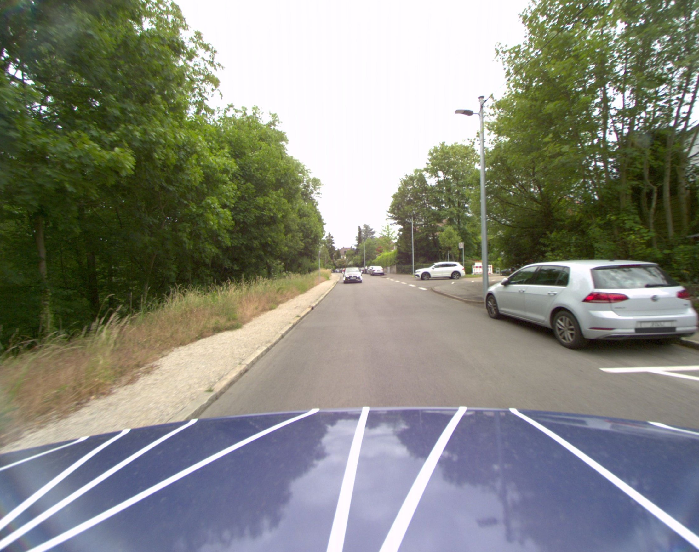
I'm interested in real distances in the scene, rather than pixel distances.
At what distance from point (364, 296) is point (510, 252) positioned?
312 inches

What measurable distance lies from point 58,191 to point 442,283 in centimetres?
2016

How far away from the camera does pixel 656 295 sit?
3.89m

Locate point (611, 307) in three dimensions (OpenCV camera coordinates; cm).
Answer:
(385, 46, 399)

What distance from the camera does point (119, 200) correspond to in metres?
8.09

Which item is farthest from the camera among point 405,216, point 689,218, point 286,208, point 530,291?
point 405,216

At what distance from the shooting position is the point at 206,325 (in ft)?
22.8

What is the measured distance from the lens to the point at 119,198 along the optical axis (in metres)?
8.12

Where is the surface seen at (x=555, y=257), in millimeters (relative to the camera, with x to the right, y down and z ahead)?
(7895, -692, 10460)

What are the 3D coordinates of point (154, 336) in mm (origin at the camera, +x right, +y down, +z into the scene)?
(-3960, 1231, 6199)

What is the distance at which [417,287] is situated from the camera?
18.6 m

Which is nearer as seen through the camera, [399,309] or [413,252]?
[399,309]

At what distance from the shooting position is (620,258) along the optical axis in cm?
768

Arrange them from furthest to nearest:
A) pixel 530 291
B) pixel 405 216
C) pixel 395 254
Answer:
pixel 395 254 > pixel 405 216 > pixel 530 291

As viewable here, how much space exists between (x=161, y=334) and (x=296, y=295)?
28.0ft

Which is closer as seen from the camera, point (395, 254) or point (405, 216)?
point (405, 216)

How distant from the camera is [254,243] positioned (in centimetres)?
1462

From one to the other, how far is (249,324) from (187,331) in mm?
1798

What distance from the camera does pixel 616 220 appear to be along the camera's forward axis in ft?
24.7

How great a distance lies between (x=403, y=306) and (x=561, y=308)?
20.9 ft

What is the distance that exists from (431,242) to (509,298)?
34939mm

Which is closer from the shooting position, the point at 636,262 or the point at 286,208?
the point at 636,262

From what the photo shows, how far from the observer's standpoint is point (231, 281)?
15.3m
